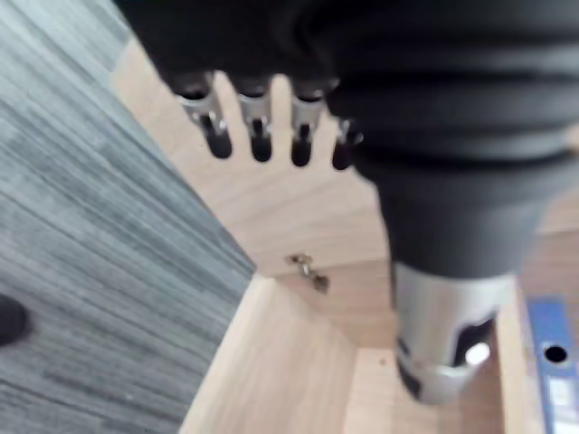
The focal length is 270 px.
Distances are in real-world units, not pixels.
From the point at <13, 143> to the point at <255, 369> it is 485 mm.
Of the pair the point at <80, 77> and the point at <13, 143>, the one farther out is the point at <80, 77>.
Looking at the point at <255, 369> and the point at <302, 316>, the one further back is the point at <302, 316>.
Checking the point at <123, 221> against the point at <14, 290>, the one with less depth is the point at <14, 290>.
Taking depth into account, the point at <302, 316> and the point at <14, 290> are 446 mm apart.
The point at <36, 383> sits 324 mm from the camera.
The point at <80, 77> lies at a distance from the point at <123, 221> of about 238 mm.
